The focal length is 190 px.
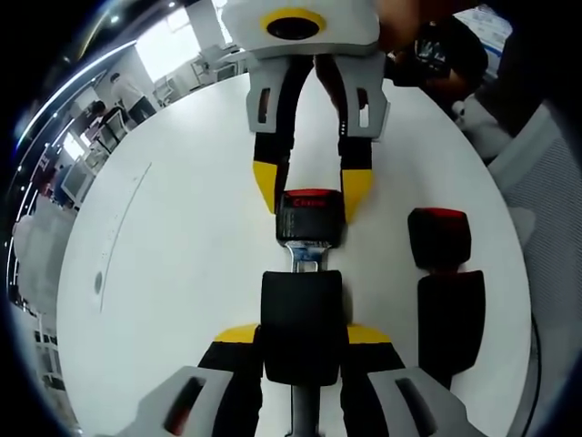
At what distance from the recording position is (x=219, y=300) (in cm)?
14.6

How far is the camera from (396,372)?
0.169ft

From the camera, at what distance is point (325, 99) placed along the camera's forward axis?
269 millimetres

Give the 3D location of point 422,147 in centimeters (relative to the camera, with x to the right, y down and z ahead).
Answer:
(15.4, -10.9, 19.2)

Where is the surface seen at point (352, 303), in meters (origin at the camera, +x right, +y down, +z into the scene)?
(0.038, 0.052, 0.132)

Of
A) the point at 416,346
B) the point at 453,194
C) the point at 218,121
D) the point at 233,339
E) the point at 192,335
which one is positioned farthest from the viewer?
the point at 218,121

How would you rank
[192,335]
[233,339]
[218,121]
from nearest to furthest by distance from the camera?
[233,339]
[192,335]
[218,121]

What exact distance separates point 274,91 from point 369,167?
0.282 feet

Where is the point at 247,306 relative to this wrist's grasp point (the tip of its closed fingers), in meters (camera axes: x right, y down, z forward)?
(-0.046, -0.001, 0.026)

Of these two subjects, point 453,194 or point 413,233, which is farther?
point 453,194

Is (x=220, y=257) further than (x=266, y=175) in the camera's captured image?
Yes

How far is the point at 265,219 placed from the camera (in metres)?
0.17

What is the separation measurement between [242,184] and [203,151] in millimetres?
122

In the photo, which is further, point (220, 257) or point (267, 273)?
point (220, 257)

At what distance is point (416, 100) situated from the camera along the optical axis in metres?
0.25

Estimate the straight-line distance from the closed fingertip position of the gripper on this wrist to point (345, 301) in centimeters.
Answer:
3.5

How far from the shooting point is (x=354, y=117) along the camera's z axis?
0.342 feet

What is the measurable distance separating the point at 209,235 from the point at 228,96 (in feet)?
1.28

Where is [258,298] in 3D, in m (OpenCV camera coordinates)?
(-0.033, 0.051, 0.144)

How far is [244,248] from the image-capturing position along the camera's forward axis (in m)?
0.17

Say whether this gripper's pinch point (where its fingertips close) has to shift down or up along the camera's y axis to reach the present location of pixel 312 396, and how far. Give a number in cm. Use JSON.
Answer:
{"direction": "down", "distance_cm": 4.7}

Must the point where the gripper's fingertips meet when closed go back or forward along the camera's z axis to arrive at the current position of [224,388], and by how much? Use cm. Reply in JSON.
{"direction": "back", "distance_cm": 7.0}

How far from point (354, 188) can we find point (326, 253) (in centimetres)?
5.5

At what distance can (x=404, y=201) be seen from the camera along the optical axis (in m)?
0.16

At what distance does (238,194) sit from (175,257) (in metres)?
0.10

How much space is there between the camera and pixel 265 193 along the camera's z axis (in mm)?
149

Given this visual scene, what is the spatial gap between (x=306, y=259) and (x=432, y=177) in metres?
0.17
